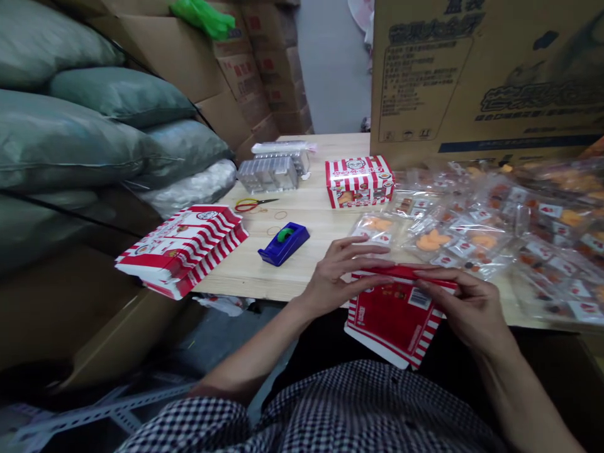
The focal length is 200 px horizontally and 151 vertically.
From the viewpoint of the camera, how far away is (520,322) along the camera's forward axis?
32.1 centimetres

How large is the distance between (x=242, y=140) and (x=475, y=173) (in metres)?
1.41

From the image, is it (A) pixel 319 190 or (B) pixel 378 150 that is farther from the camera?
(A) pixel 319 190

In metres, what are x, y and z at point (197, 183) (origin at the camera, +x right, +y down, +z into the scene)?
(-0.466, -0.260, 1.003)

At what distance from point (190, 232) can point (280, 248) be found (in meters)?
0.23

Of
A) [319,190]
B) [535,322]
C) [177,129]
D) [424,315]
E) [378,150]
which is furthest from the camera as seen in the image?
[177,129]

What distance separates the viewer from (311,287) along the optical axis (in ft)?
0.87

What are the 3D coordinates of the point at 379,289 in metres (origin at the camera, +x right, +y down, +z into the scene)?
(0.113, 0.123, 0.274)

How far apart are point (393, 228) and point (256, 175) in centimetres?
55.0

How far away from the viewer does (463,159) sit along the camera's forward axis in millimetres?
604

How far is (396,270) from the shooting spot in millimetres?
244

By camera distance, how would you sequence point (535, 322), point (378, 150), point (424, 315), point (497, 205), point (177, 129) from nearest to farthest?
point (424, 315)
point (535, 322)
point (497, 205)
point (378, 150)
point (177, 129)

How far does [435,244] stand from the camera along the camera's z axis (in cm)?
46.0

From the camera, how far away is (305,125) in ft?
5.88

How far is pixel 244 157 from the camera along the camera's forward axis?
142.7 centimetres

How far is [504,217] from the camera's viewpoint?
439 millimetres

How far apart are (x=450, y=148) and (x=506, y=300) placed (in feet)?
2.00

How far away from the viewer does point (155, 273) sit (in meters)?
0.49

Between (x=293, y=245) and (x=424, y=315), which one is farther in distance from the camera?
(x=293, y=245)

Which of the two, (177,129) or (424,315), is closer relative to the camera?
(424,315)

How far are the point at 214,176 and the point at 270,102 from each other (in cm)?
125.9

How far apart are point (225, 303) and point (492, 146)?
4.005 ft

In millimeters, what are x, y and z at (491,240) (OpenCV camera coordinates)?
(460, 45, 412)
